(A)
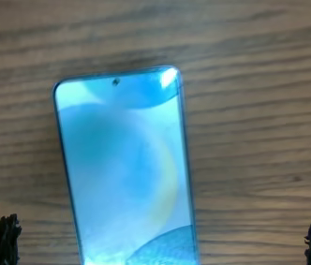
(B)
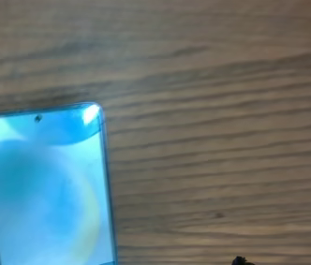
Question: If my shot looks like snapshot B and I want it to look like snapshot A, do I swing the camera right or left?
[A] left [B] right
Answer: A

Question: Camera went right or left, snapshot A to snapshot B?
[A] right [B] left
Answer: A

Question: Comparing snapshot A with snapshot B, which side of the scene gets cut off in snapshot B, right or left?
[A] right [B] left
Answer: B

